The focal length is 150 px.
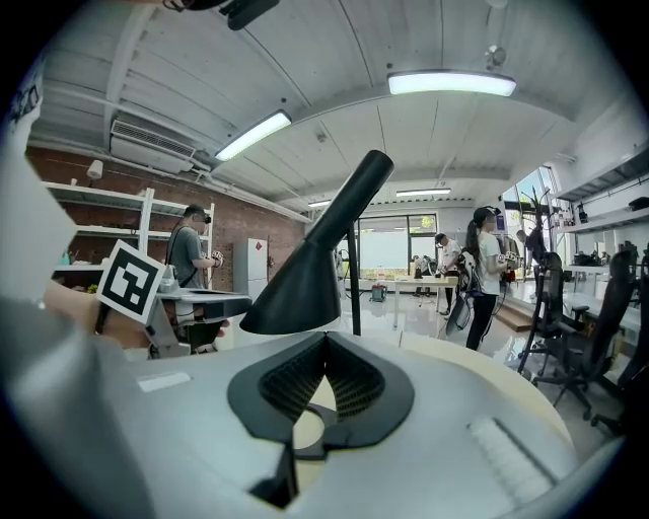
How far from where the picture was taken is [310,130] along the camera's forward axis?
5.160 ft

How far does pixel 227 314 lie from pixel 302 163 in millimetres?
2715

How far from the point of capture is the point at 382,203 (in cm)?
404.6

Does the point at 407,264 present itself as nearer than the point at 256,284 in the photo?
No

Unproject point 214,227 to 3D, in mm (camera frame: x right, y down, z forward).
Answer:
(-2022, -551, 2360)

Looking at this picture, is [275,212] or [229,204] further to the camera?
[275,212]

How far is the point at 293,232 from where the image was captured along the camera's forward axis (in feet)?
14.62

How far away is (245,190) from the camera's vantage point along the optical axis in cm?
305.3

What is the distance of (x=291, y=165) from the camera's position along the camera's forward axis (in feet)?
7.65

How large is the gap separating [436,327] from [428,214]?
3.15 meters

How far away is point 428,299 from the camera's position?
125.28 inches

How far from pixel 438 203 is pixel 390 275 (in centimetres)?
235.5

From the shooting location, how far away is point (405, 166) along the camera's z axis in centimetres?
222.7

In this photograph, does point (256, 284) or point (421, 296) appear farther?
point (421, 296)

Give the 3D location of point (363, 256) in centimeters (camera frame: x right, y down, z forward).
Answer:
(109.1, -4.0, 454.3)

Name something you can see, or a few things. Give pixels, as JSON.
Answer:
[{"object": "shade", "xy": [303, 280]}, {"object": "upright pole", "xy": [353, 288]}]

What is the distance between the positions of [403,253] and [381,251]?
2.000 ft

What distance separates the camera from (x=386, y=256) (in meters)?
4.27
